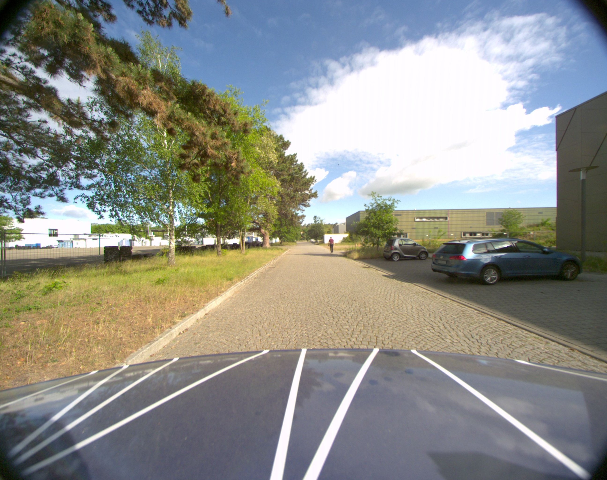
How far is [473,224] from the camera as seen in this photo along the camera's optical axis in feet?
228

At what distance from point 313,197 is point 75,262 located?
24862 mm

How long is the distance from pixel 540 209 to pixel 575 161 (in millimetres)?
80094

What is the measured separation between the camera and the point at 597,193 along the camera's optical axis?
1355 centimetres

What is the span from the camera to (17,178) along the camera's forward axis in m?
6.62

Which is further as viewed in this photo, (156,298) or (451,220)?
(451,220)

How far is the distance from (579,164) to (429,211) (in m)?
59.3

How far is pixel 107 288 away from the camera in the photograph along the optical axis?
619 centimetres

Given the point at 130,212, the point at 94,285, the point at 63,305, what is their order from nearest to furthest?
the point at 63,305, the point at 94,285, the point at 130,212

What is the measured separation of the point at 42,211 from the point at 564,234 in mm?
29581

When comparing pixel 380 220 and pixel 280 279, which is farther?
pixel 380 220

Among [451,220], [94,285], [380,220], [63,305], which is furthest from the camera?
[451,220]

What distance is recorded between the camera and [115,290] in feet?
19.7

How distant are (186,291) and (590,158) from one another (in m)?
24.2

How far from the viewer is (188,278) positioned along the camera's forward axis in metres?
6.82

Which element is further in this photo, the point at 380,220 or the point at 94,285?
the point at 380,220

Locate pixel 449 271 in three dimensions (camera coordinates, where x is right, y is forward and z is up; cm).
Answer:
(489, 721, -100)

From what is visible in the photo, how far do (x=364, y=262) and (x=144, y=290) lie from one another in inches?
508

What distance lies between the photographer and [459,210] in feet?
228

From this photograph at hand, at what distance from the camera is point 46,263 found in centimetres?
1707

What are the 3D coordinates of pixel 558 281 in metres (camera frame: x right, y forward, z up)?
(8.29, 6.95, -1.28)

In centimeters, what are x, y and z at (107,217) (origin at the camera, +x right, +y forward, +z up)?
(-907, 982, 113)

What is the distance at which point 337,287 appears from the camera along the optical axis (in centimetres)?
733
